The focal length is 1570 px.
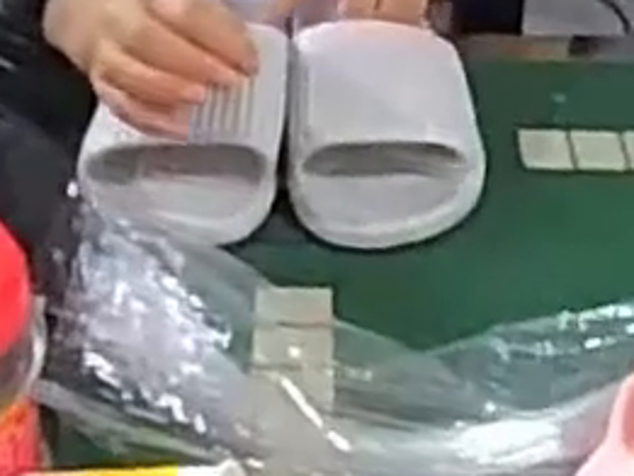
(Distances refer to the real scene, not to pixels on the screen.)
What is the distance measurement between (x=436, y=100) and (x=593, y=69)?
166 mm

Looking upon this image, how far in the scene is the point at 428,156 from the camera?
2.751 feet

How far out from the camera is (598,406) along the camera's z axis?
67.4cm

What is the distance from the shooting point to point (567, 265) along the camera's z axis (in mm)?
811

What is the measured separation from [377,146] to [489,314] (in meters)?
0.121

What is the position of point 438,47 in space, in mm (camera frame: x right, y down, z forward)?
(69, -108, 884)

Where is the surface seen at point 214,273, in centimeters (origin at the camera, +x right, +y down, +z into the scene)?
(-4.6, 1.6, 71.6)

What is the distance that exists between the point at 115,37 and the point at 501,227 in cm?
22.7

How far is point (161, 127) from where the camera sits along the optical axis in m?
0.808

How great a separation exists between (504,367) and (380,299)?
3.26 inches

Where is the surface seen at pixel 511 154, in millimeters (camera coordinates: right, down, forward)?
(111, -48, 891)

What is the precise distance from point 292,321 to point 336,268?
58mm

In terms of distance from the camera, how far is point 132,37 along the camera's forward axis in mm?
766

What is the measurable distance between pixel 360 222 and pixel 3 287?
0.932 feet

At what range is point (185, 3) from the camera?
2.552ft

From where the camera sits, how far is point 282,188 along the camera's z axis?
0.844 meters

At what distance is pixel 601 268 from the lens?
80.8cm

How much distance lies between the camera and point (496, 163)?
2.894 ft
